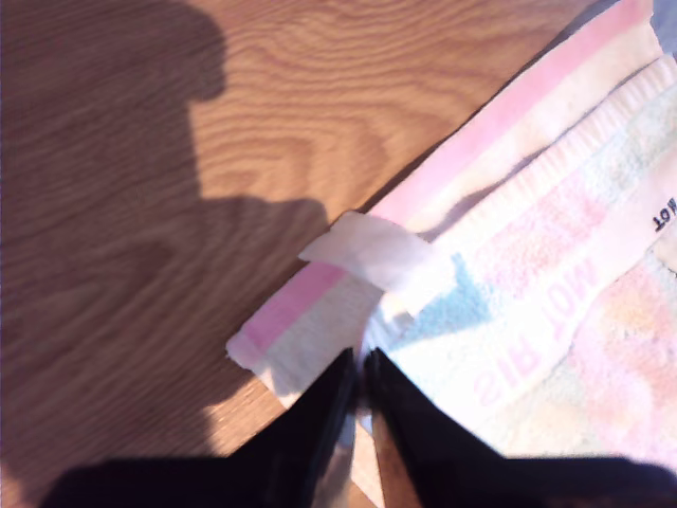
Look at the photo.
- Range to the pink lettering near (523,358), in cm? Reply in plain English.
- About 18.7 centimeters from the camera.
- From the camera, how far is the spot at pixel (611,242), in cm? Reply in plain English.
- It's 20.7 centimeters away.
- How far away does the small white tag near (370,255) sit from the point where this was shot, in cm? Reply in plain English.
- 15.7 centimeters from the camera.
